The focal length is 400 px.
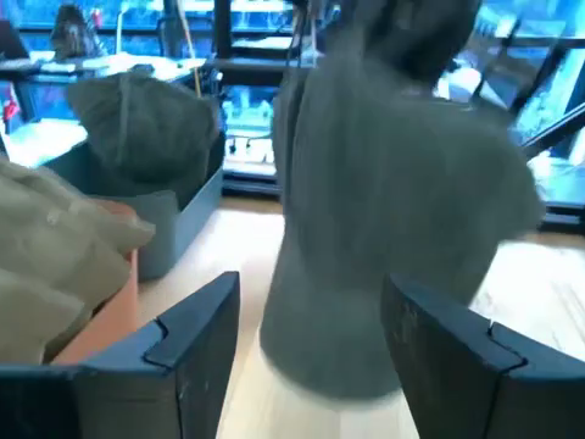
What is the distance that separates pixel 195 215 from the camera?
0.524 m

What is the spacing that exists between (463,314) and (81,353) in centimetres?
31.5

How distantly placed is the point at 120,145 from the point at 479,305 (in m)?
0.485

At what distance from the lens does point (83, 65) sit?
205.9 centimetres

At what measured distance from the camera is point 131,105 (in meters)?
0.503

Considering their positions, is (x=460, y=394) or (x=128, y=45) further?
(x=128, y=45)

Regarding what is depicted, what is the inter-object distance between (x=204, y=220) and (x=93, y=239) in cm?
28.0

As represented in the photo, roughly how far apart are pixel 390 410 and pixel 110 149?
45.0 centimetres

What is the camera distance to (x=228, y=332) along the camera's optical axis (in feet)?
0.295

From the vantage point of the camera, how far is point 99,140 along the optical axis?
0.511 m

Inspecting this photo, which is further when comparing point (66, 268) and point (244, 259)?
point (244, 259)

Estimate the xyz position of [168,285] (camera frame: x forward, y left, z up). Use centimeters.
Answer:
(46.6, 14.8, -8.0)

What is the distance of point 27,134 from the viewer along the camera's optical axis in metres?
3.254

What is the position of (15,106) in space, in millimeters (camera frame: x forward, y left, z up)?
(3259, 2367, 964)

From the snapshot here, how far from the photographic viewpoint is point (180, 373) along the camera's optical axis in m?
0.060

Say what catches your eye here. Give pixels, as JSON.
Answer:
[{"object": "hat", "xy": [395, 207]}]

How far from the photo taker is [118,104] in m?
0.500

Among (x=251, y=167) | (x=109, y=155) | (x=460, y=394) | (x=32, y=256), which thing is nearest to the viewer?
(x=460, y=394)
